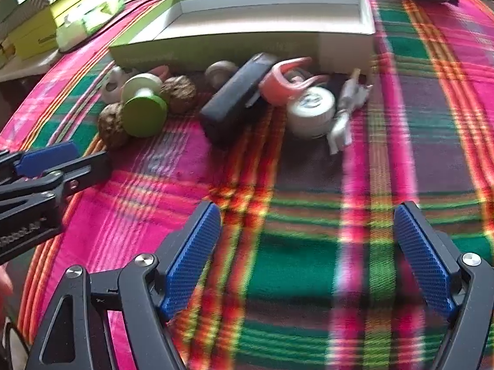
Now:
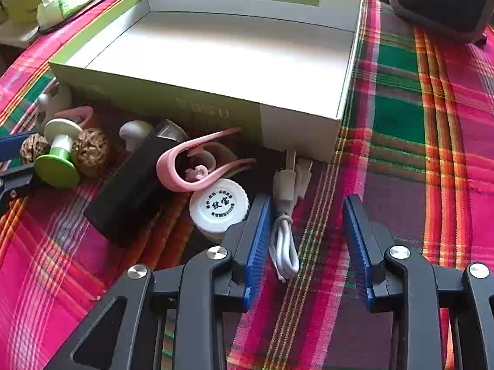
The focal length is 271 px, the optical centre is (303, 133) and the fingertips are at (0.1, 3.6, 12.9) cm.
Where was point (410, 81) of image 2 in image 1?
[408, 27]
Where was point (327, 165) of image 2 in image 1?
[370, 75]
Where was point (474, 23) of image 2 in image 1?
out of view
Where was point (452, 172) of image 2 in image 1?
[455, 72]
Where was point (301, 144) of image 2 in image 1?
[349, 63]
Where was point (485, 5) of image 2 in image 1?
out of view
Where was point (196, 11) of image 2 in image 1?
[223, 7]
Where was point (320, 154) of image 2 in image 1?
[364, 66]
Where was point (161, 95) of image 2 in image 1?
[232, 46]
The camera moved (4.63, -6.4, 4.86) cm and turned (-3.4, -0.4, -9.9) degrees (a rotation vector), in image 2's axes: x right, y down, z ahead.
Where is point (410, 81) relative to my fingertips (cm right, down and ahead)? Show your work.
Match in image 1: (408, 27)
Lens distortion: too large to triangulate
Depth by eye ~ 19.8 cm
Right of the camera ~ 8.4 cm
Down from the camera ~ -4.1 cm
Offset = (right, down, depth) - fingertips = (8.4, -4.1, 19.8) - (0.1, 3.6, 12.9) = (8.3, -7.7, 6.9) cm
If I closed now, would that point be between the fingertips? no
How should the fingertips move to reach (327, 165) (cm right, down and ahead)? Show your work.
Match in image 1: (370, 75)
Lens distortion: small
Without the rotation = (370, 75) rotated by (3.4, 0.4, 9.9) degrees = (383, 71)
Parallax in y = 71 - 165 = -94 px
Pixels from centre = 71 - 133 = -62 px
Depth = (focal length * move down - pixels from centre * move ahead) / parallax = (271 * (-6.4) - (-62) * 4.86) / (-94) = (-1734.4 - (-301.32)) / (-94) = -1433.08 / (-94) = 15.2 cm
Right of the camera = (x - centre x) * depth / focal length = (327 - 303) * 15.2 / 271 = 1.3 cm
Down from the camera = (y - centre y) * depth / focal length = (165 - 133) * 15.2 / 271 = 1.8 cm
Offset = (right, down, depth) - fingertips = (1.3, 1.8, 15.2) - (0.1, 3.6, 12.9) = (1.2, -1.8, 2.3) cm
If I closed now, would that point be between the fingertips? no
